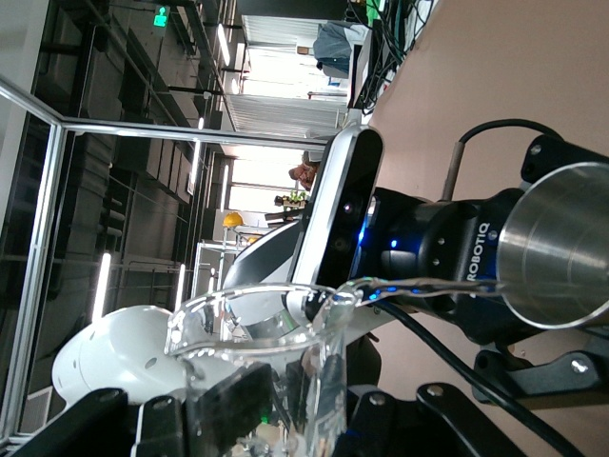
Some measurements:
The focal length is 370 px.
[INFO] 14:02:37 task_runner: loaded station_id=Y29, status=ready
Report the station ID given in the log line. Station ID Y29
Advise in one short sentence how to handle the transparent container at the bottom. Grip it gently and keep it steady, as it could break or spill.
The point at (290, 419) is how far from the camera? Roughly 10.7 cm
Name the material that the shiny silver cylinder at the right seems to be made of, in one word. Metal
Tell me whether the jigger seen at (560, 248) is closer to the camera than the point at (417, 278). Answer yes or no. Yes
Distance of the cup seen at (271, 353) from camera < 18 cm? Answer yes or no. Yes
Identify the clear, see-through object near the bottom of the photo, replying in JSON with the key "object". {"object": "glass cup"}
